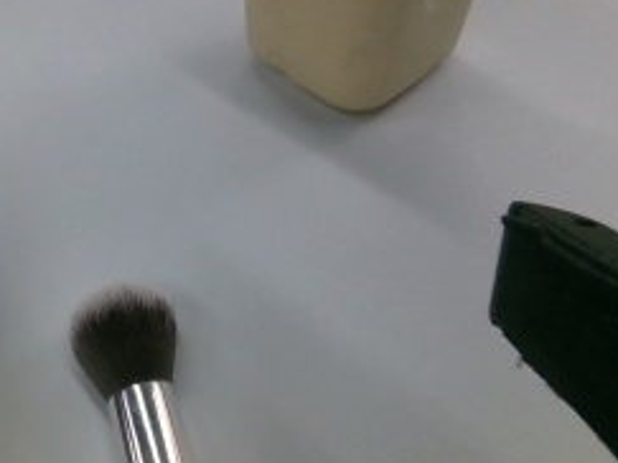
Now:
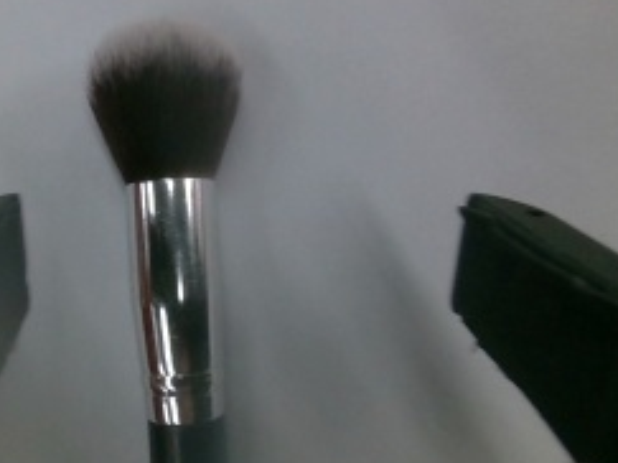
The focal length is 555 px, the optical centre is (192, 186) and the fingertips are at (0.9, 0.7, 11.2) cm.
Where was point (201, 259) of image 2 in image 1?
[171, 438]
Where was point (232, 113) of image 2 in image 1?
[173, 332]
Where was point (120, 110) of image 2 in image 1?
[96, 345]
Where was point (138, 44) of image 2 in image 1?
[102, 299]
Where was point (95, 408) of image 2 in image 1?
out of view
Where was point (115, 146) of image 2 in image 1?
[94, 375]
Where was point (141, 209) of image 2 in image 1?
[121, 411]
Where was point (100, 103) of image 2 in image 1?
[81, 345]
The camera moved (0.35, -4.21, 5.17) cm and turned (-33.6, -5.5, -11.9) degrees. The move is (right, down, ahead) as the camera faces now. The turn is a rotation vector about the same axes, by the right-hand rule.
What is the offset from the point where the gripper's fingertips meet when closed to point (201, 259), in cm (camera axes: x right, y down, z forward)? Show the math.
Same point in image 1: (171, 438)
Lens distortion: small
With the camera's turn undone = (171, 438) rotated by (33.6, 5.5, 11.9) degrees = (210, 95)
Parallax in y = 95 - 259 = -164 px
Pixels from centre = 95 - 186 = -91 px
Depth = (focal length × move down - pixels from centre × move ahead) / parallax = (555 × (-4.21) - (-91) × 5.17) / (-164) = (-2336.55 - (-470.47)) / (-164) = -1866.08 / (-164) = 11.4 cm
Right of the camera = (x - centre x) × depth / focal length = (201 - 192) × 11.4 / 555 = 0.2 cm
Down from the camera = (y - centre y) × depth / focal length = (259 - 186) × 11.4 / 555 = 1.5 cm
From the fingertips = (right, down, depth) - fingertips = (0.2, 1.5, 11.4) - (0.9, 0.7, 11.2) = (-0.7, 0.8, 0.2) cm
Would closing now pinch that exact spot? yes
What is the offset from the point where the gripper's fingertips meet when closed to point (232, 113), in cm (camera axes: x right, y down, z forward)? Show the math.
Same point in image 1: (173, 332)
Lens distortion: small
With the camera's turn undone = (173, 332) rotated by (33.6, 5.5, 11.9) degrees = (233, -3)
Parallax in y = -3 - 113 = -116 px
Pixels from centre = -3 - 186 = -189 px
Depth = (focal length × move down - pixels from centre × move ahead) / parallax = (555 × (-4.21) - (-189) × 5.17) / (-116) = (-2336.55 - (-977.13)) / (-116) = -1359.42 / (-116) = 11.7 cm
Right of the camera = (x - centre x) × depth / focal length = (232 - 192) × 11.7 / 555 = 0.8 cm
Down from the camera = (y - centre y) × depth / focal length = (113 - 186) × 11.7 / 555 = -1.5 cm
From the fingertips = (right, down, depth) - fingertips = (0.8, -1.5, 11.7) - (0.9, 0.7, 11.2) = (-0.1, -2.2, 0.5) cm
Would closing now pinch that exact spot? no
